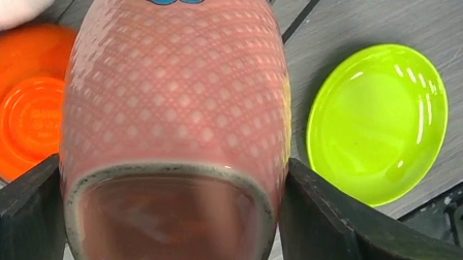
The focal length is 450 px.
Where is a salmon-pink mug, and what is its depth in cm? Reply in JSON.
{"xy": [175, 124], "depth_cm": 10.1}
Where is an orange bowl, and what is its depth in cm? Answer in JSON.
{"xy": [13, 79], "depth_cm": 25.3}
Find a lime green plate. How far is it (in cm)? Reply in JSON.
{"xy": [378, 112], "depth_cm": 41.3}
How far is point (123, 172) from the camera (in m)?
0.101
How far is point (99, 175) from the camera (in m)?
0.102
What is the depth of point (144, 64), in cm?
11.1
